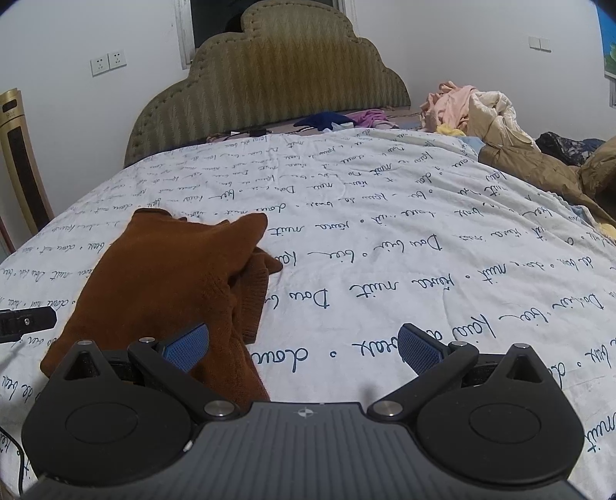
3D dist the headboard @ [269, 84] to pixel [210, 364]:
61.0 inches
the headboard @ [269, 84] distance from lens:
52.6 inches
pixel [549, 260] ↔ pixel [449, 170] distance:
10.9 inches
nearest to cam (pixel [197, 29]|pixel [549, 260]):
pixel [549, 260]
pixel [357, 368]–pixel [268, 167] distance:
19.3 inches
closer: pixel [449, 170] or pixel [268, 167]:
pixel [449, 170]
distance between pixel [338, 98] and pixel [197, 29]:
39.0 inches
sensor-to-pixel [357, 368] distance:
7.4 inches
